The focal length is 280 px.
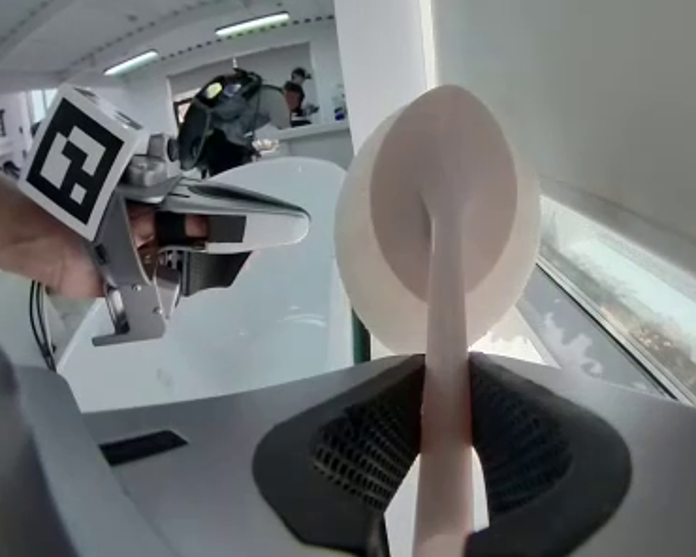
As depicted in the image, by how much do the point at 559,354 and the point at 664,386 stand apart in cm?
15.8

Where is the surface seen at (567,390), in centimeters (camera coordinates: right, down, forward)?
(5.8, 3.6, 6.5)

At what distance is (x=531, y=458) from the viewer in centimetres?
6.5

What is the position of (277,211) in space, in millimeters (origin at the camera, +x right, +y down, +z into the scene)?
(-52, -47, 210)

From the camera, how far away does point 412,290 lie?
0.412 feet

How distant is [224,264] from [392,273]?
149 millimetres

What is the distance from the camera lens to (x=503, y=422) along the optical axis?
78 mm

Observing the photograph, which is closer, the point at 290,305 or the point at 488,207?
the point at 488,207

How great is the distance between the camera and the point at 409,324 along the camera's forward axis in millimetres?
130

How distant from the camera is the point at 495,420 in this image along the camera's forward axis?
83 mm

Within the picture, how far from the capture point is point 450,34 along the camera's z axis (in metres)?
0.300

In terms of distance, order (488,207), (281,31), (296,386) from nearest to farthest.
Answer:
(296,386)
(488,207)
(281,31)

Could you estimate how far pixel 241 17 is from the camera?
4002 millimetres

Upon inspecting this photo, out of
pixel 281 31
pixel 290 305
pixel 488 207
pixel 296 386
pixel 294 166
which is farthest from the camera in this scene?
pixel 281 31

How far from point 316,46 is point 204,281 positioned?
6026 mm

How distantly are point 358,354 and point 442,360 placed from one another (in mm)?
431

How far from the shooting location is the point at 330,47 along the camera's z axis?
4372 millimetres

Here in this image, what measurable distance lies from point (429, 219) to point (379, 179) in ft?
0.101

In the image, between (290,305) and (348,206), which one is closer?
(348,206)

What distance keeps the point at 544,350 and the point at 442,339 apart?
41.2 cm

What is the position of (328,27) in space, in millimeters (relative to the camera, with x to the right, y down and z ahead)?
(-715, -4530, 4166)

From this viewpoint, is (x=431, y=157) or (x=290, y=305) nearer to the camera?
(x=431, y=157)

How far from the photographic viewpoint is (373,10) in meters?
0.387
